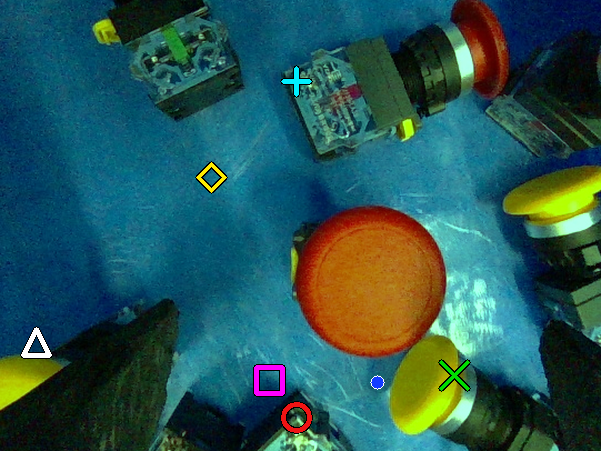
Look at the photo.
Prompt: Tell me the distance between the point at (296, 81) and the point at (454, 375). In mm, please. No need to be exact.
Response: around 115 millimetres

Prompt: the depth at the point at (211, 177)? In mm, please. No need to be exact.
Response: around 179 millimetres

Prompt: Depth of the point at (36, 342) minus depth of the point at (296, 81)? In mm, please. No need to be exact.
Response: around 25 millimetres

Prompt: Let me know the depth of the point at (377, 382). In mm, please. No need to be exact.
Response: around 178 millimetres

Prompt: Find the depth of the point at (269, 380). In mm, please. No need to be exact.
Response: around 177 millimetres

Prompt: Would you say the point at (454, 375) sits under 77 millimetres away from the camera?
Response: no

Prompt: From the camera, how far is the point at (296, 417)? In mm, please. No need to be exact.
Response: around 155 millimetres

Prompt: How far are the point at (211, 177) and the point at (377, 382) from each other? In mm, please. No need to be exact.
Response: around 106 millimetres

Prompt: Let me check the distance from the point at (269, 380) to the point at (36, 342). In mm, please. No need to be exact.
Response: around 93 millimetres

